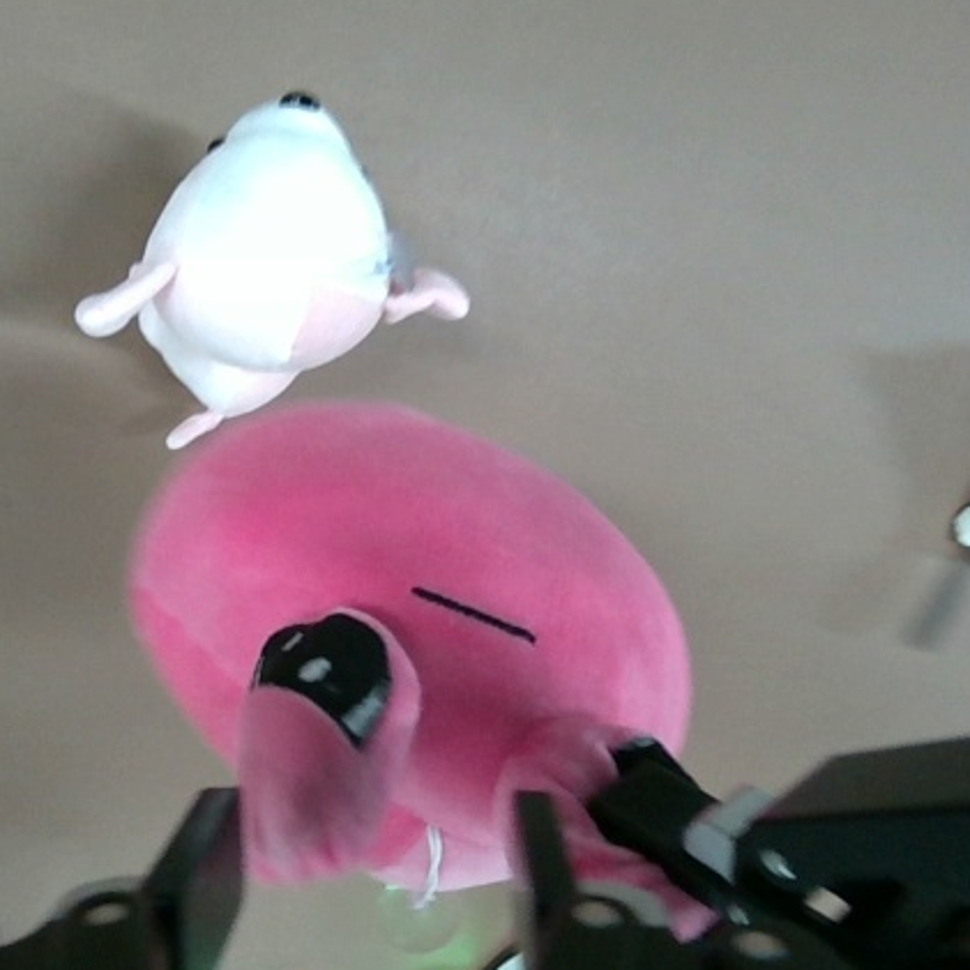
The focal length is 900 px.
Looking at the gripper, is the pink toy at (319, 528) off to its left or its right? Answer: My answer: left.
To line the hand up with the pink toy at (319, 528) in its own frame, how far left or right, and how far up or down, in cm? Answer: The gripper should go 2.0 cm to the left and 5.6 cm up.
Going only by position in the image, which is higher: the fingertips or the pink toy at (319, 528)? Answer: In the image, the pink toy at (319, 528) appears higher than the fingertips.
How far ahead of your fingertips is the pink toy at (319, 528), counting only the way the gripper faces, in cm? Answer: It's 8.5 cm.
